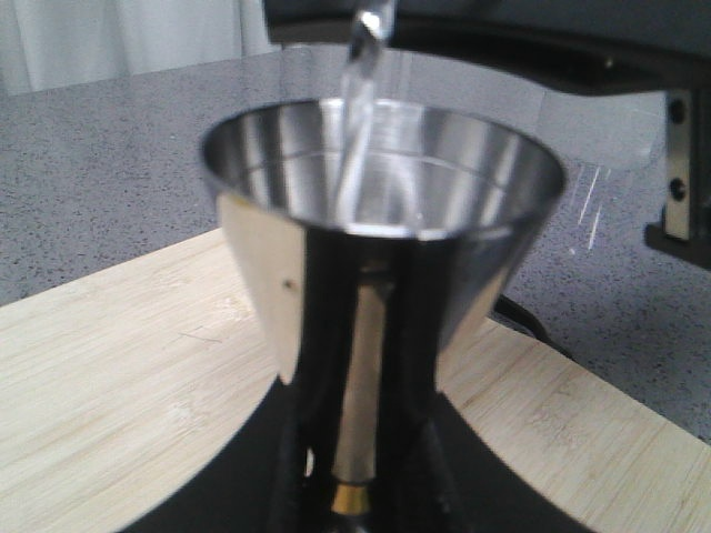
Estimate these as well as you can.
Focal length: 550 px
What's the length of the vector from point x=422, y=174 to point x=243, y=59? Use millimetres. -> I get 617 millimetres.
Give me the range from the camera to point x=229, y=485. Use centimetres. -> It's 6.9 centimetres away.
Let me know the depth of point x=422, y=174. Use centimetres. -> Roughly 11.2 centimetres from the viewpoint.
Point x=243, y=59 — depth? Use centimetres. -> The camera is 67.1 centimetres from point x=243, y=59.
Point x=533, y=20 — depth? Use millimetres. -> 79 millimetres or so.
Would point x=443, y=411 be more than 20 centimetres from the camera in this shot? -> no
